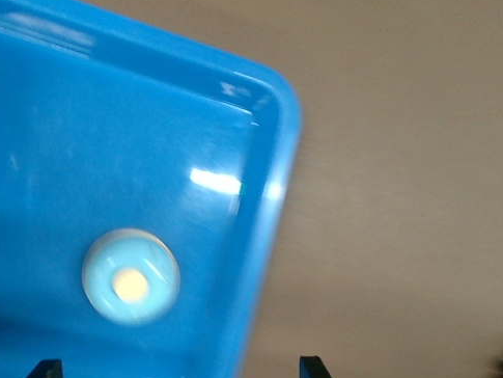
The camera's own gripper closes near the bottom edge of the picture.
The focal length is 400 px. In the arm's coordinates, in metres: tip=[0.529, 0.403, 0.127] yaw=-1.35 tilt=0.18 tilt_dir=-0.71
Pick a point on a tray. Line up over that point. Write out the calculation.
Tray: at (93, 123)
Where the gripper would land: (167, 308)
Offset right in the image ≈ -0.049 m
Offset up in the image ≈ 0.127 m
Image right, in the arm's axes = (cos(yaw), sin(yaw)) = (cos(-1.35), sin(-1.35)) = (0.219, -0.976)
Image up, in the arm's axes = (-sin(yaw), cos(yaw)) = (0.976, 0.219)
Move = offset right * image right + offset up * image up = -0.049 * (0.219, -0.976) + 0.127 * (0.976, 0.219) = (0.113, 0.076) m
Goal = tip + move = (0.529, 0.403) + (0.113, 0.076) = (0.642, 0.479) m
Distance to move = sqrt(0.113^2 + 0.076^2) = 0.136 m
Lined up to begin with (within 0.02 m)? 0.136 >= 0.02, so no
